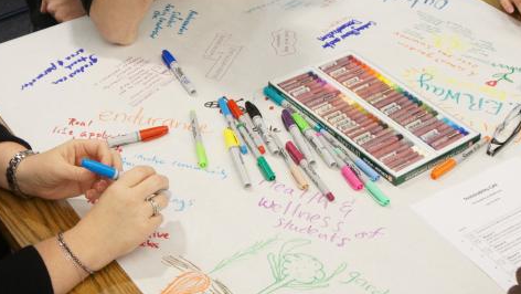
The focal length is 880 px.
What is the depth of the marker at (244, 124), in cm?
141.9
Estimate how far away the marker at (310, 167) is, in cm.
133.9
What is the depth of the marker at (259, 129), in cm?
142.7
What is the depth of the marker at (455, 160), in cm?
134.1
